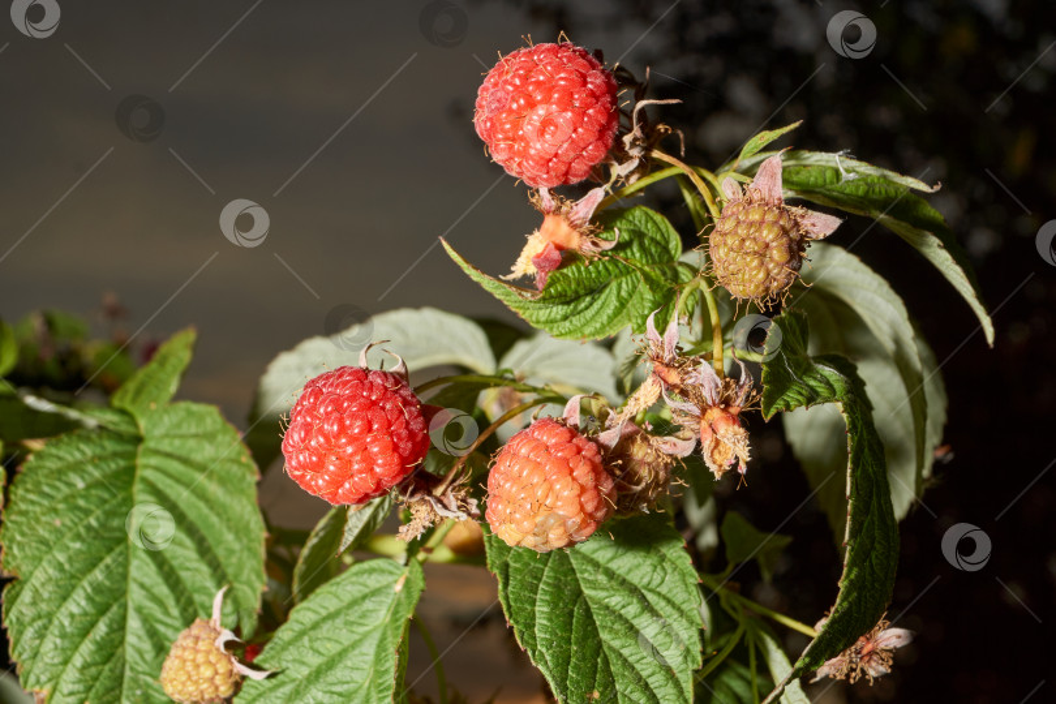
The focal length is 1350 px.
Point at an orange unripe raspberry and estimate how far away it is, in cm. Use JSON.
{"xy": [548, 488], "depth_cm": 17.6}
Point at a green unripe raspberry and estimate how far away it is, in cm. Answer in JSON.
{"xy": [756, 248], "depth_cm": 17.8}
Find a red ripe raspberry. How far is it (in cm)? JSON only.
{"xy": [355, 434], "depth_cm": 18.2}
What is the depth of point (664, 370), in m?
0.18
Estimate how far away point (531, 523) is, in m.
0.18
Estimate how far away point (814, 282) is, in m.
0.25
